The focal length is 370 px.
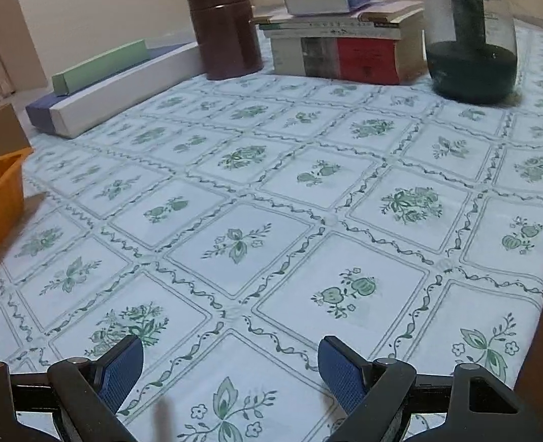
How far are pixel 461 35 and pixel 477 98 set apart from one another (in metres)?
0.08

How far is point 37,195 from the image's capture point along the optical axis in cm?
39.5

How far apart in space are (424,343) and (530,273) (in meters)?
0.09

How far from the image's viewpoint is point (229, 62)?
0.62 metres

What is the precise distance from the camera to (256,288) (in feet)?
0.72

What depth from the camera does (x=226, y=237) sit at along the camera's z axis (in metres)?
0.27

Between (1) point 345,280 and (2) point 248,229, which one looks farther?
(2) point 248,229

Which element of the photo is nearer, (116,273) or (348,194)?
(116,273)

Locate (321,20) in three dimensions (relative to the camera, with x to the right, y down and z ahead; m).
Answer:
(0.075, -0.282, 0.478)

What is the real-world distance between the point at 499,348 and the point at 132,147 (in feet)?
1.43

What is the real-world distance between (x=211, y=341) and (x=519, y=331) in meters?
0.17

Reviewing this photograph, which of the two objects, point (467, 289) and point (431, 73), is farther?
point (431, 73)

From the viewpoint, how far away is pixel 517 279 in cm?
18.8

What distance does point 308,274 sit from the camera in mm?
225

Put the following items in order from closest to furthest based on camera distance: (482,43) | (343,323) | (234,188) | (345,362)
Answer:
(345,362) < (343,323) < (234,188) < (482,43)

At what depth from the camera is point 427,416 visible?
125mm

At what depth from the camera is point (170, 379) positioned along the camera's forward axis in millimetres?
176

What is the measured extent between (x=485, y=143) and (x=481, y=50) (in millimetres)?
139

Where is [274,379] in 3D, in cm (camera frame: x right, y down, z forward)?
(0.2, 7.5, 17.1)

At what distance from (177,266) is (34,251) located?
15.5 centimetres

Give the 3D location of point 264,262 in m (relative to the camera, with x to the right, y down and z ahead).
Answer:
(-0.004, 0.026, 0.239)

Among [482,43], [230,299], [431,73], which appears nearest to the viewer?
[230,299]

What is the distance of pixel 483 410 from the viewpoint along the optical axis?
0.07m
